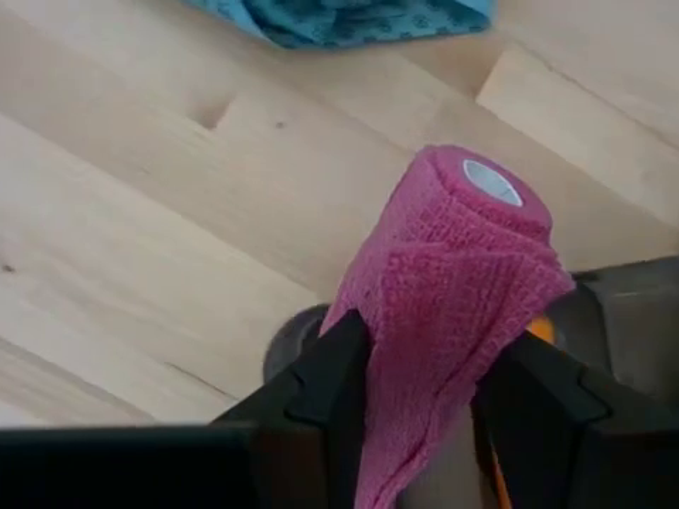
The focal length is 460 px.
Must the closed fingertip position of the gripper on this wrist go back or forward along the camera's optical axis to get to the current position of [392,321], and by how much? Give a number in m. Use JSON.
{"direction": "back", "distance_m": 0.024}

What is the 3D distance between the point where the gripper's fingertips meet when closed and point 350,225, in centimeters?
14.9

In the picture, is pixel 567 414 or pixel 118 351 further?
pixel 118 351

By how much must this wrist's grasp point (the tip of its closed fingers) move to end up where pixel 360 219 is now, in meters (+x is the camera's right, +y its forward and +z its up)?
(-0.009, 0.145, 0.037)

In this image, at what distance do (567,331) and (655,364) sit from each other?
5.7 cm

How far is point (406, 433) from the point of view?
9.1cm

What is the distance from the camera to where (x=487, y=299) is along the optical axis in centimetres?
7.9

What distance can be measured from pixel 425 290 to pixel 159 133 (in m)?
0.213

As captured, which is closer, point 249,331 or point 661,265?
point 661,265

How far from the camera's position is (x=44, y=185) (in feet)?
0.803

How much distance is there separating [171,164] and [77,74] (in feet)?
0.219

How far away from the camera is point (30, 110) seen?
9.73 inches

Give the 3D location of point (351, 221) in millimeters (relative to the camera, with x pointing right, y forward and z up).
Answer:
(7, 252, 18)

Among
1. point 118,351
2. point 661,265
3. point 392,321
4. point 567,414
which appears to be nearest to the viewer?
point 567,414

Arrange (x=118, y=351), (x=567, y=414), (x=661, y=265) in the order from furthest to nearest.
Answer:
(x=118, y=351) → (x=661, y=265) → (x=567, y=414)

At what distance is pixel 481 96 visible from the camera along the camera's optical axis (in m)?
0.262

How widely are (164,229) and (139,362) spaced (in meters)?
0.068

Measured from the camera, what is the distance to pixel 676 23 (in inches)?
10.73

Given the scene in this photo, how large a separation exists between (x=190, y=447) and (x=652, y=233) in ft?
1.000

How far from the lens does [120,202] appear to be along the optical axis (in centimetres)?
24.6

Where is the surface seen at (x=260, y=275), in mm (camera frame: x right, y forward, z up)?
(-41, 248, -11)

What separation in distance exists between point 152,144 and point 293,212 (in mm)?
81

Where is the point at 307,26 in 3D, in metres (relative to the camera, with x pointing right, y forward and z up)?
(-0.016, 0.239, 0.118)

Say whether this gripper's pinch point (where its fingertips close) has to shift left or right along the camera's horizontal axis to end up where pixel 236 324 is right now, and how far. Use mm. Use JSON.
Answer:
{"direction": "left", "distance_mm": 73}

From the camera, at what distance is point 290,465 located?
0.149ft

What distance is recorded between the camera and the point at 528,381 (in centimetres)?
7.2

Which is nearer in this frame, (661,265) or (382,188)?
(661,265)
